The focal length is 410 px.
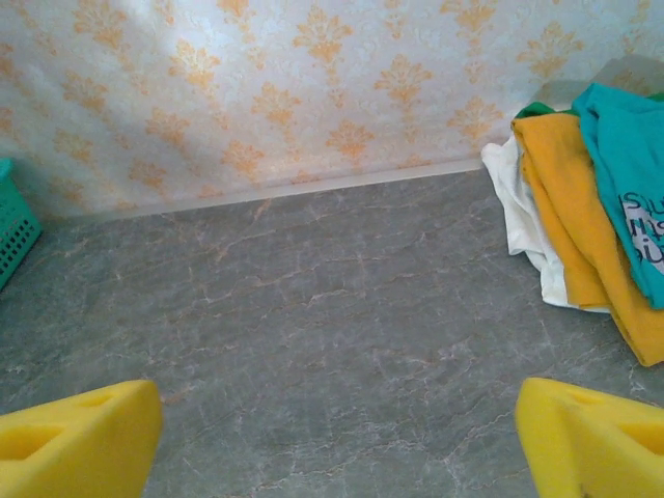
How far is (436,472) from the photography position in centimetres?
28.1

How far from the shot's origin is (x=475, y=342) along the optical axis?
0.331 metres

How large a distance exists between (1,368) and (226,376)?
28.3cm

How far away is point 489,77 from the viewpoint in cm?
41.2

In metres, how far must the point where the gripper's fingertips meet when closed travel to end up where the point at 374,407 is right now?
0.246

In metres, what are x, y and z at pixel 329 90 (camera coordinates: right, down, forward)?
(-0.007, -0.167, 0.437)

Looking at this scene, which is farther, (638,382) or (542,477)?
(638,382)

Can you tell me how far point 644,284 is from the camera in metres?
0.279

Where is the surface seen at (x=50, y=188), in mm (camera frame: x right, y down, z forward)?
(-420, -84, 589)

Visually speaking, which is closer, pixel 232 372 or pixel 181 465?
pixel 181 465

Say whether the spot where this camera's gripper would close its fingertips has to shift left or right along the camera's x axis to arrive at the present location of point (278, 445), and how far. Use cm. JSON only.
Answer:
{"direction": "left", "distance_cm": 4.6}

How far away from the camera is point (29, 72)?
0.448 m

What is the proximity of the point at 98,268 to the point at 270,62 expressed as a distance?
1.096ft

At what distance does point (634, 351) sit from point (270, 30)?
412 millimetres

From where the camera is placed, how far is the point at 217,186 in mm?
557

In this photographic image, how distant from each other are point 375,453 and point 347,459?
2.1 centimetres

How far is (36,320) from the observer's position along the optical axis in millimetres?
480

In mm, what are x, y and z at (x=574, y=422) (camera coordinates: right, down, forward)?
(43, 32, 72)

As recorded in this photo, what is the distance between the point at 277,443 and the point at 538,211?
0.284 meters

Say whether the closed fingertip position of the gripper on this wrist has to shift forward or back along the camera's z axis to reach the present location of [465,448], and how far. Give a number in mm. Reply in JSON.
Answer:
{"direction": "forward", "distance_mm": 192}

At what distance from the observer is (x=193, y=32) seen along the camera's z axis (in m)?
0.400

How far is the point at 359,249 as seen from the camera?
423mm

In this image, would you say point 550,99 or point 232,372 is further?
point 550,99

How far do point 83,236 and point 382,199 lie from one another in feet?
1.379

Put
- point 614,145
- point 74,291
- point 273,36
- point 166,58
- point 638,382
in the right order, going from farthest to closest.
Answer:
point 74,291 > point 166,58 > point 273,36 > point 614,145 > point 638,382

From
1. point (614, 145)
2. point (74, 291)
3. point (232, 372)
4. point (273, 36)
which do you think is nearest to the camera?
point (614, 145)

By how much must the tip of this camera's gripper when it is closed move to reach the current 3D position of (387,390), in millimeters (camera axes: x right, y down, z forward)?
(41, 81, 231)
